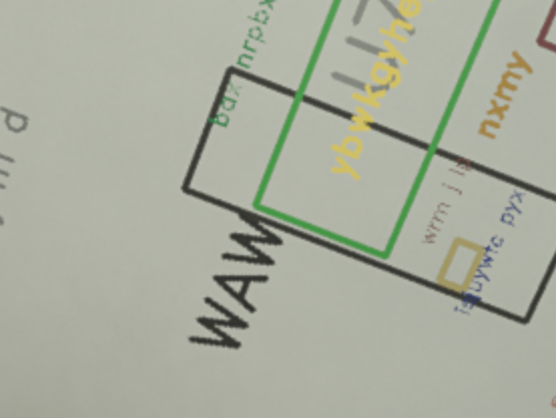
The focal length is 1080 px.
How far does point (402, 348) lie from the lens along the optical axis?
0.20 meters

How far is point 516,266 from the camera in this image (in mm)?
199

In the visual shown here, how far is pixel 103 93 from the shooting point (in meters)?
0.19

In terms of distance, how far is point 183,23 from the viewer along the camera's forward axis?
19.0cm

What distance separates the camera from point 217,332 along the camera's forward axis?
20.1 centimetres

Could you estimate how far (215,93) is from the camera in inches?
7.58
